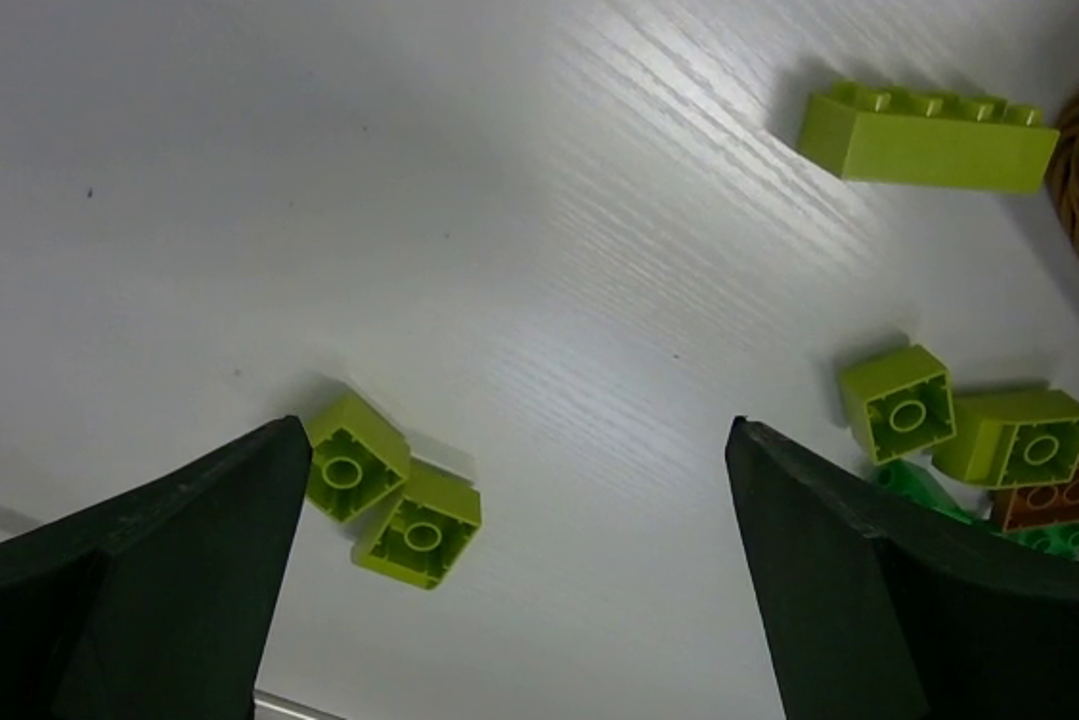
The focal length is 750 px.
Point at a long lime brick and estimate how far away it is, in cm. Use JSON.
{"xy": [928, 138], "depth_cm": 20.8}
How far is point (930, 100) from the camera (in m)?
0.21
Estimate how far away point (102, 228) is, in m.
0.23
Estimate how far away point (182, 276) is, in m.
0.23
